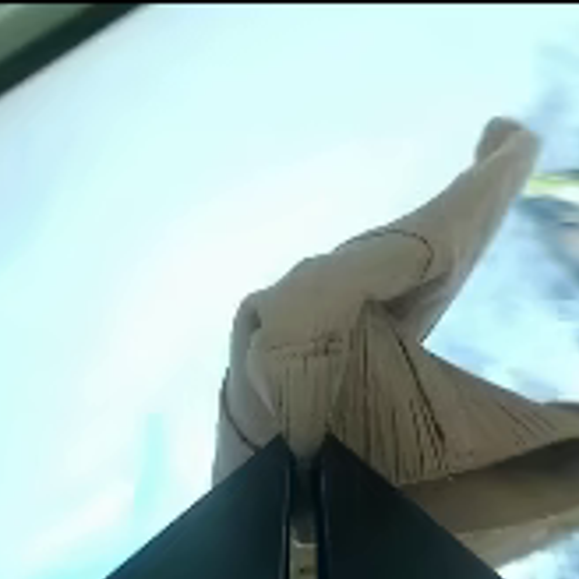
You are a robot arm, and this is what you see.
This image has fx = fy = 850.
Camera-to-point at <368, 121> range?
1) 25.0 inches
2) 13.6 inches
1

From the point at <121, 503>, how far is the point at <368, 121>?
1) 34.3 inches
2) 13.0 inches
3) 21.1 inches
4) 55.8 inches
2

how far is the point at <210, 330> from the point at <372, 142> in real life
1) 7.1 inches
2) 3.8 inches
1

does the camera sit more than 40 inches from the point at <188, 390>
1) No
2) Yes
1

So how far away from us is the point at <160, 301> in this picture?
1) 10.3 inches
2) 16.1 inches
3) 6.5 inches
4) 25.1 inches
4

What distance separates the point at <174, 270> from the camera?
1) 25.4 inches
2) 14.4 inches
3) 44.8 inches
1

